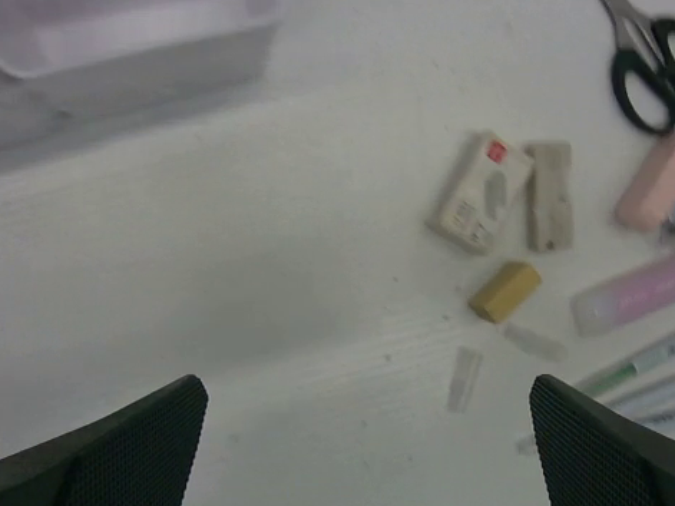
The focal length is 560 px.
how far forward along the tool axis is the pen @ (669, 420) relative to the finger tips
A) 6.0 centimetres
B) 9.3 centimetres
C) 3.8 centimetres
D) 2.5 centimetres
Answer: B) 9.3 centimetres
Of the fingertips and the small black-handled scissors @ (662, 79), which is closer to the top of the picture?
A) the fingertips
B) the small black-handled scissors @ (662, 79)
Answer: B) the small black-handled scissors @ (662, 79)
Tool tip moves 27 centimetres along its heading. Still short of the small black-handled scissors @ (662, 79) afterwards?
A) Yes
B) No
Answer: B) No
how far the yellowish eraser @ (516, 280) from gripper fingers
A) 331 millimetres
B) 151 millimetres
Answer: B) 151 millimetres
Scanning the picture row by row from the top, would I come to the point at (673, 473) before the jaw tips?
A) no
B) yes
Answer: A) no
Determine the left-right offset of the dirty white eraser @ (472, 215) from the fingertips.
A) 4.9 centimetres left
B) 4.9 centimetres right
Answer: B) 4.9 centimetres right
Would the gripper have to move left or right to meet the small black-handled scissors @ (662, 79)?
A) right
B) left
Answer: A) right
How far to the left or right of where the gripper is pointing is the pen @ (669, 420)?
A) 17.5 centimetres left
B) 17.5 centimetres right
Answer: B) 17.5 centimetres right
